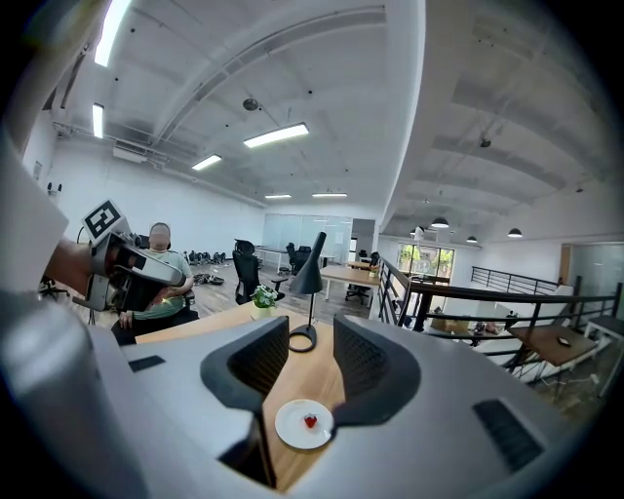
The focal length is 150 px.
### Could you estimate how far point (337, 179) is from the camera? A rough figure will do.
5.0 meters.

### Based on this photo, what's the distance between point (248, 311) and point (313, 185)? A rough figure will do.
5.8 meters.

### For point (347, 282) and point (183, 315), which is farther from the camera?
Point (347, 282).

### Point (304, 120) or point (313, 185), which one's closer?
Point (304, 120).

### What distance is point (248, 311) from the camera at? A rough figure will do.
0.8 meters.

### Tell me the distance between the camera and point (332, 318). A rough figure will do.
2.3 meters.

### Now find how far point (304, 120) is from point (183, 315). A rough figure will do.
3.6 meters.

